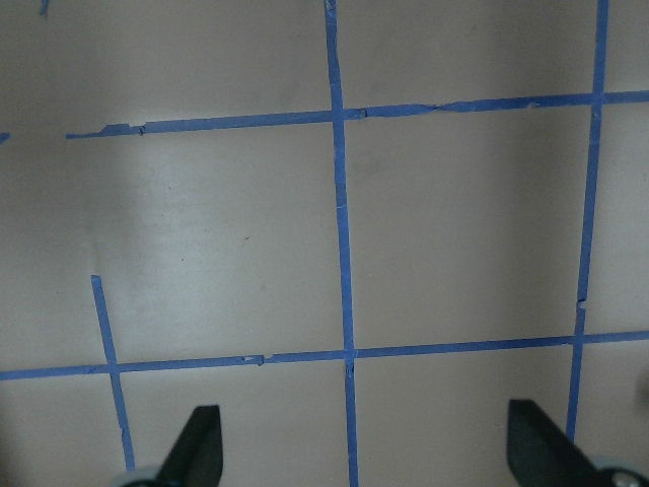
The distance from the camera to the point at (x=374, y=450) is 52 cm.
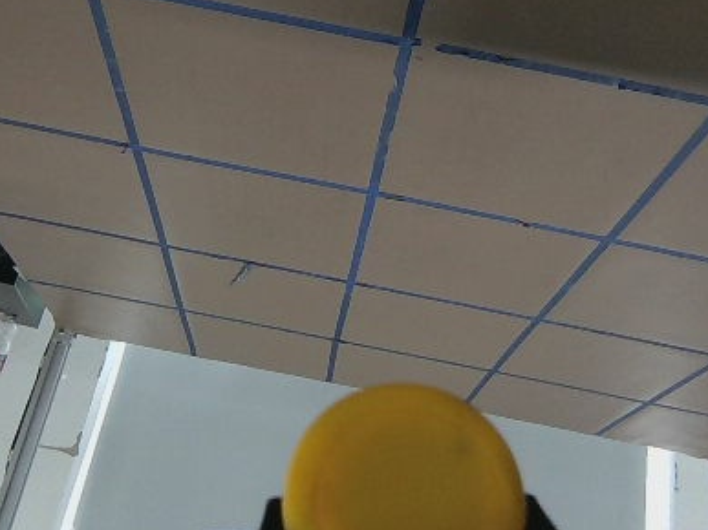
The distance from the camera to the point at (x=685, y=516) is 195 cm.
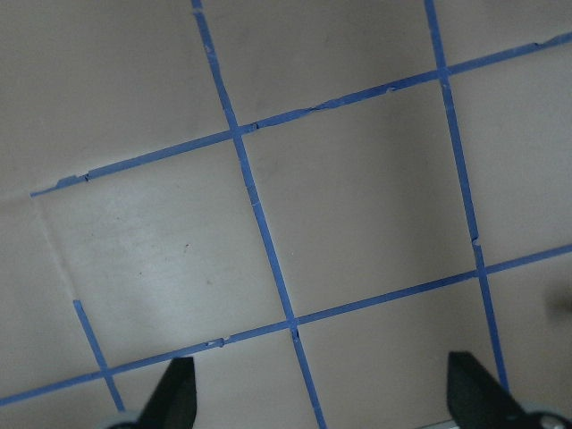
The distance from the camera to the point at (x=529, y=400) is 54 cm.
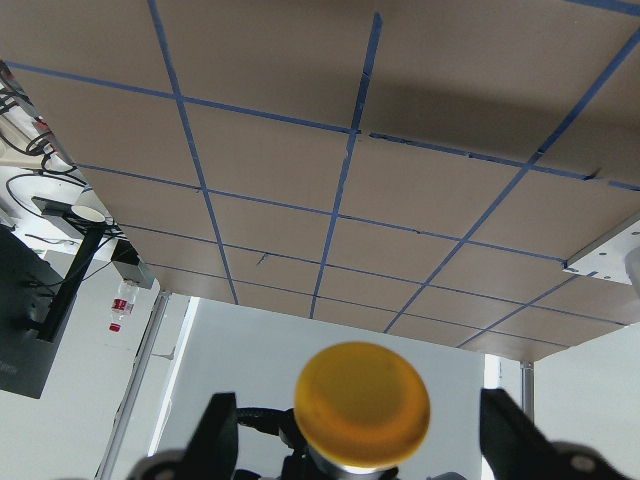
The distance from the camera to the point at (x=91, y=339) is 228 cm.
